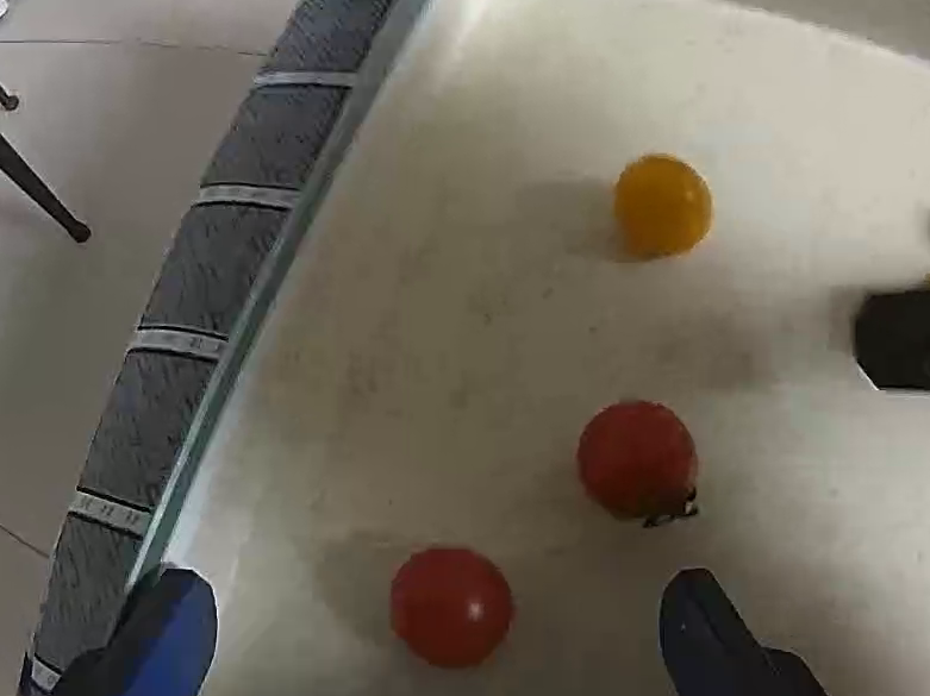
Query: gripper aperture needed for the small red cherry tomato (centimetres)?
Result: roughly 2.1 cm
Query: Let me know the depth of the small red cherry tomato. (Unit: centimetres)
Result: The small red cherry tomato sits about 11.8 cm away.
